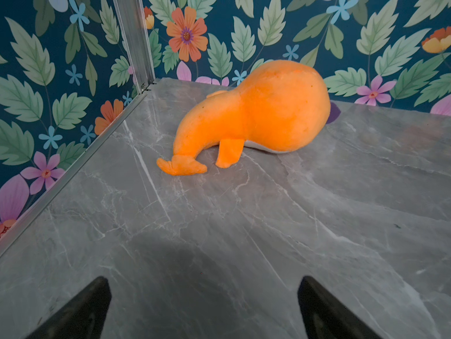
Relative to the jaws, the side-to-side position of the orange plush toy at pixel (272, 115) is 7.4 cm to the right.
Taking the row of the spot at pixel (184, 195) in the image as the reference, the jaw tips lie below it.
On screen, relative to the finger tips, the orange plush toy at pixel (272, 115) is higher.
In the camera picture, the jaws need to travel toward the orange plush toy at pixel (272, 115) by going up.
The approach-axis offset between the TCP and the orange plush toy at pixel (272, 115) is 16.7 cm.
